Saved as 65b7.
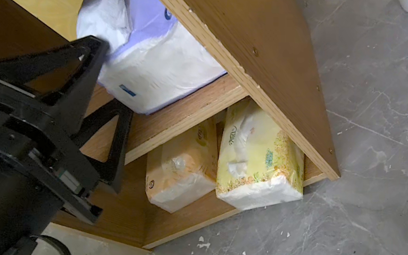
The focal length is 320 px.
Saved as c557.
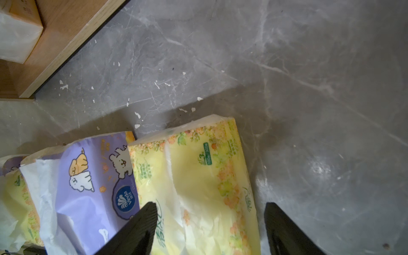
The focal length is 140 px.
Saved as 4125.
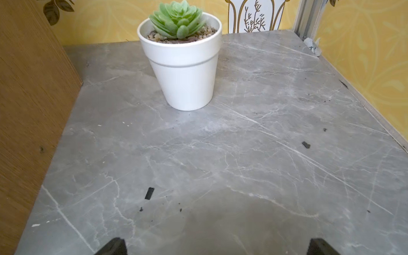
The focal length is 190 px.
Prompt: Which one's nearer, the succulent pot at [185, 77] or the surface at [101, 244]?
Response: The surface at [101, 244] sits closer.

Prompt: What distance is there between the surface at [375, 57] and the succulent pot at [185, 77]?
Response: I'd say 31.7cm.

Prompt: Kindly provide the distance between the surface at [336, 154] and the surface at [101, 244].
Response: I'd say 25.1cm.

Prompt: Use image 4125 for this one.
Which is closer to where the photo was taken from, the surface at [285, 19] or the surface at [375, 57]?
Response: It looks like the surface at [375, 57] is nearer.

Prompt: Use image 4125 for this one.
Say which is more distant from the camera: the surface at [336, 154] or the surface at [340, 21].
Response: The surface at [340, 21] is further.

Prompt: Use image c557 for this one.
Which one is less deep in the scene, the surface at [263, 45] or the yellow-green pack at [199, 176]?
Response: That would be the yellow-green pack at [199, 176].

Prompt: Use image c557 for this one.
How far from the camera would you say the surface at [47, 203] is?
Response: It's about 14.0cm away.

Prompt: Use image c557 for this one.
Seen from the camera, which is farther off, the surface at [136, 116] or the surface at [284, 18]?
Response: The surface at [136, 116] is further.

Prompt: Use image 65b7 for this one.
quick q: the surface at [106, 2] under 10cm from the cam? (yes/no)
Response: no

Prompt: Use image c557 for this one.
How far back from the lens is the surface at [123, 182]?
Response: That's 15.5cm.

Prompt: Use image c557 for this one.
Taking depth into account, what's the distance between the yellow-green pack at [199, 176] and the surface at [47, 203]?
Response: Straight line: 16.2cm.

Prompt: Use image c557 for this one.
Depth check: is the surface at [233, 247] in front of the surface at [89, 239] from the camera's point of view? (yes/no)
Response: yes

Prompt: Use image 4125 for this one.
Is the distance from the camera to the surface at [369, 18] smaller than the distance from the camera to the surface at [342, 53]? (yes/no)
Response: yes

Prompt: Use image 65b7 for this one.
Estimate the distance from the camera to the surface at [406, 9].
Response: About 37.6cm from the camera.

